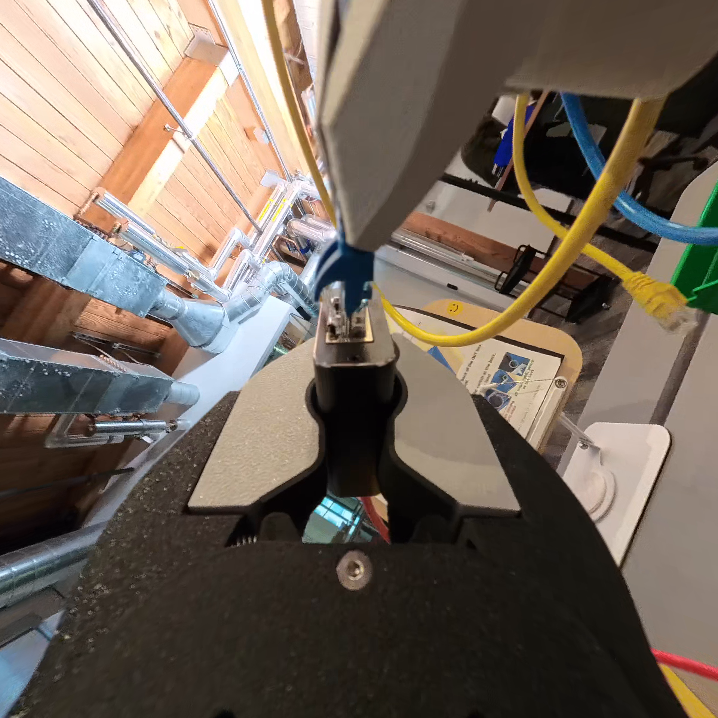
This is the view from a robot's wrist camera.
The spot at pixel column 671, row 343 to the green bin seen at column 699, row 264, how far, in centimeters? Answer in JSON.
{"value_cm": 15.9}
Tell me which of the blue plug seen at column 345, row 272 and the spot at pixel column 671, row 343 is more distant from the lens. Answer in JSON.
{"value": "spot at pixel column 671, row 343"}
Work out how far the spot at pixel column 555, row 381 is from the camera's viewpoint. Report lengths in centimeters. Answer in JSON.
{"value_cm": 36.9}
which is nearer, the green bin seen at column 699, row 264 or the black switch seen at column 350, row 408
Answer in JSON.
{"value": "black switch"}
